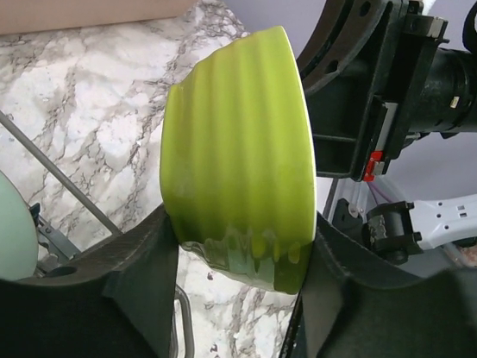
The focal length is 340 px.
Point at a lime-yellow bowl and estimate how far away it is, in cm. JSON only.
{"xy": [237, 166], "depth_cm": 10.1}
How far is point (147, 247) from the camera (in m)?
0.09
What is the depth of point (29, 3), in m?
0.32
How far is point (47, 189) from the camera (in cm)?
33.1
